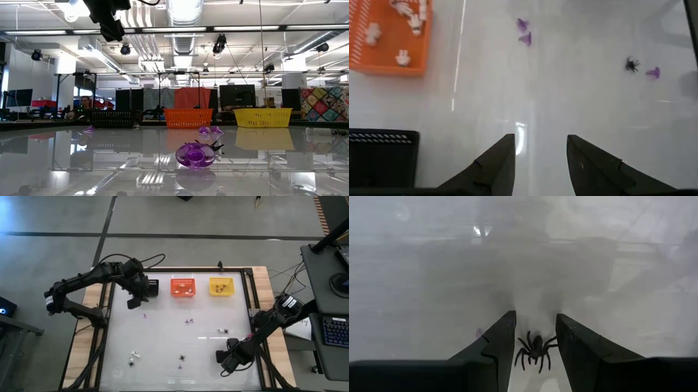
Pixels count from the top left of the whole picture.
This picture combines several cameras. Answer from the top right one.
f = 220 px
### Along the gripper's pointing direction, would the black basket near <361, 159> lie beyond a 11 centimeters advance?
yep

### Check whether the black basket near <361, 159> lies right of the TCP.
nope

